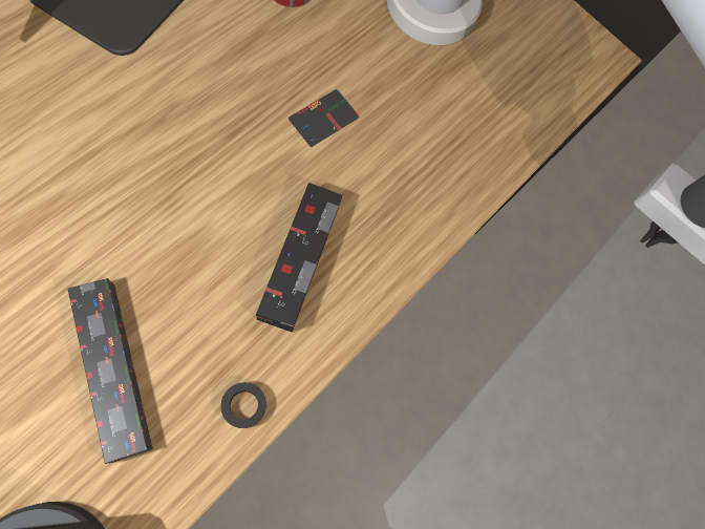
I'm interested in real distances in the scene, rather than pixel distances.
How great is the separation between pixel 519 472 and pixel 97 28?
1371 mm

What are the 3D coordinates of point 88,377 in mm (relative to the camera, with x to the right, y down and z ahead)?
(-286, 122, 639)

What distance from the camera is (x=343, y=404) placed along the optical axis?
1500 mm

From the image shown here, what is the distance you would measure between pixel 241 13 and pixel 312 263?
39.9 cm

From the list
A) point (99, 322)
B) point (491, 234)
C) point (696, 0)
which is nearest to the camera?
point (696, 0)

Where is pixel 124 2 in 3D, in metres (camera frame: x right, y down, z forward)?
(-0.312, -0.359, 0.805)

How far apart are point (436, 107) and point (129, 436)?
0.587 metres

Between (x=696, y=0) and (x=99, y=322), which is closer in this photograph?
(x=696, y=0)

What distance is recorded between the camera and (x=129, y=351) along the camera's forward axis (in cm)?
68.0

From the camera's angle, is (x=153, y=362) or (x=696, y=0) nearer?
(x=696, y=0)

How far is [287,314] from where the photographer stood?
683 mm

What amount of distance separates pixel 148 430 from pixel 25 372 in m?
0.152

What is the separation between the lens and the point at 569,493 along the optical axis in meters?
1.513

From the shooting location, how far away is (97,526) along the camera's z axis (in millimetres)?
609

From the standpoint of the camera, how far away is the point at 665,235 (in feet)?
2.234

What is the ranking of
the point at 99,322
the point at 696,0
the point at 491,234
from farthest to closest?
1. the point at 491,234
2. the point at 99,322
3. the point at 696,0

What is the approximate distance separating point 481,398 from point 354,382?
34.8cm

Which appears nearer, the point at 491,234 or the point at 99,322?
the point at 99,322

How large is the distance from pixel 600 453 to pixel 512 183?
1.066 meters

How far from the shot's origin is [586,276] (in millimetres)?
1703

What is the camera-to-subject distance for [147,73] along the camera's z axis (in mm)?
790

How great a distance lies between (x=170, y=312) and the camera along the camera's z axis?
0.704 metres

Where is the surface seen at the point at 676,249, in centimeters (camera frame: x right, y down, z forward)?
(100.7, -4.7, 177.3)
